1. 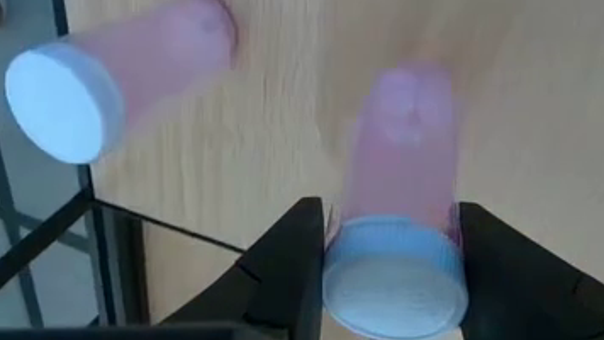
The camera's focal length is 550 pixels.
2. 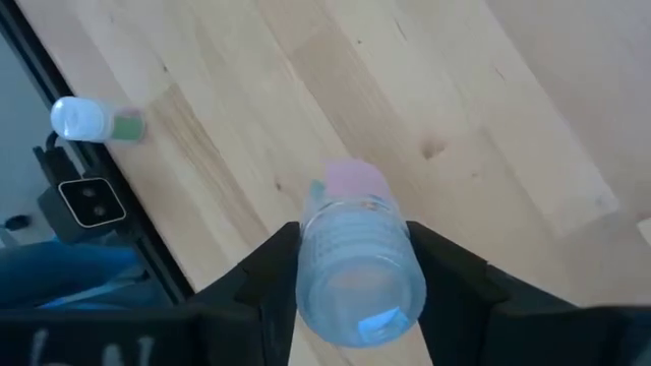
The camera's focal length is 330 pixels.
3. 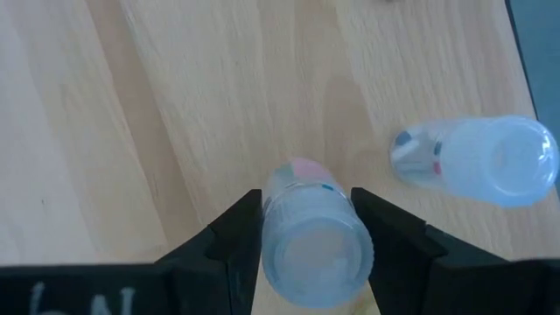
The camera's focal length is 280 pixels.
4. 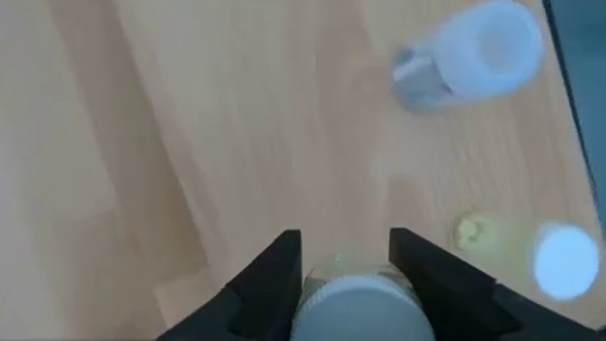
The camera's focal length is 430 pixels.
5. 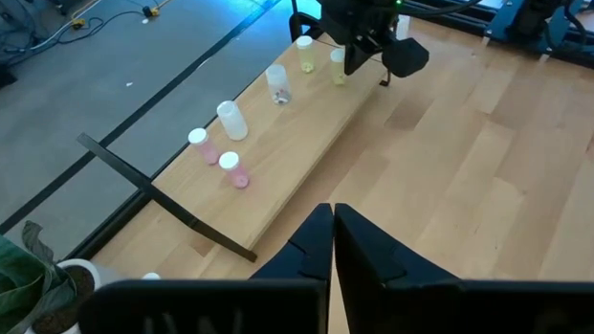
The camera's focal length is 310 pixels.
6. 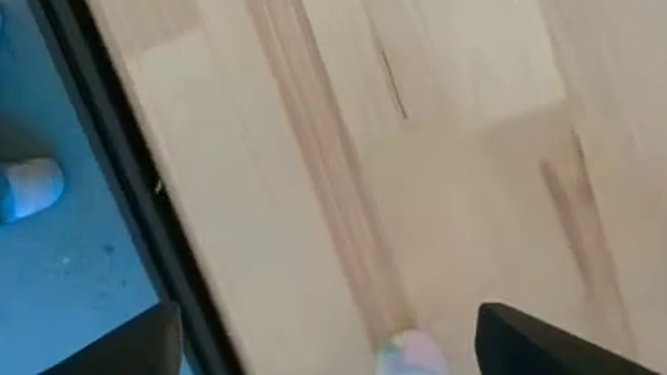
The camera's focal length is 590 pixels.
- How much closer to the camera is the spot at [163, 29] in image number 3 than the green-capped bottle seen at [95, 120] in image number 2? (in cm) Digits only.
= 10.4
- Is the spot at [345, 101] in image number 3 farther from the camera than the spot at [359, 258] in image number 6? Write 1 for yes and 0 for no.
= 0
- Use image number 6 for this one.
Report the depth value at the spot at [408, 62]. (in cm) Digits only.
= 26.8
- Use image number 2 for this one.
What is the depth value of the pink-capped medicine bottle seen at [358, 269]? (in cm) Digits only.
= 7.7
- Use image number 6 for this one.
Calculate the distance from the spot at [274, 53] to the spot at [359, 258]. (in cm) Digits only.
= 10.7
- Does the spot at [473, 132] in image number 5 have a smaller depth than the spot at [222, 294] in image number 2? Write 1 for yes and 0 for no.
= 0
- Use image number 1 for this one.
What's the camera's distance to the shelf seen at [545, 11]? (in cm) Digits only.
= 12.8
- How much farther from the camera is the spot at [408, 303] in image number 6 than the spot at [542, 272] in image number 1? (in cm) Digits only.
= 22.2
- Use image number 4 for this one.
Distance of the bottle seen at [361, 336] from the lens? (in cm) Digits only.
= 7.3
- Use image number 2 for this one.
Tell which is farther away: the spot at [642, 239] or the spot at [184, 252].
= spot at [184, 252]
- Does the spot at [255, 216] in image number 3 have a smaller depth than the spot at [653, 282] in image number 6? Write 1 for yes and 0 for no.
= 1
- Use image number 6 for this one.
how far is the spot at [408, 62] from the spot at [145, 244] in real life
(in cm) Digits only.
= 15.9
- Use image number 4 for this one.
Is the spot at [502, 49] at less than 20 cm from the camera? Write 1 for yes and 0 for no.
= 1
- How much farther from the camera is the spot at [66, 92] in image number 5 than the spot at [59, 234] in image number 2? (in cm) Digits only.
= 188.9
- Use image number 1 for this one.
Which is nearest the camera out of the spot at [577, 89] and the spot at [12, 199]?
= spot at [577, 89]
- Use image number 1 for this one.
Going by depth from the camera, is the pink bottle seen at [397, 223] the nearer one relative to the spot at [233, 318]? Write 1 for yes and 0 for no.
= 0
